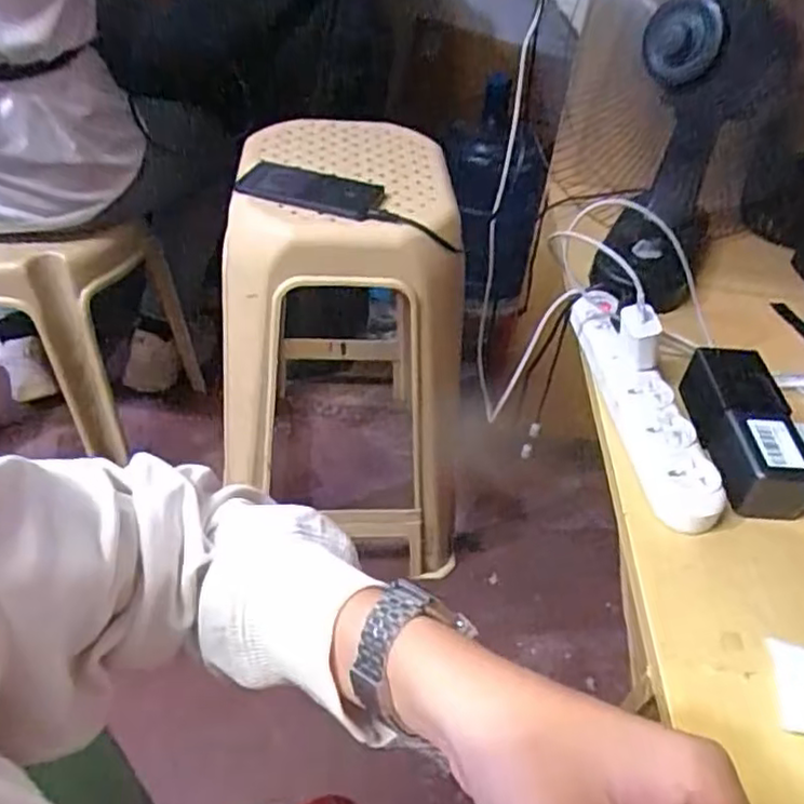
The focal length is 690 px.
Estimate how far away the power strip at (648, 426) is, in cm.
61.4
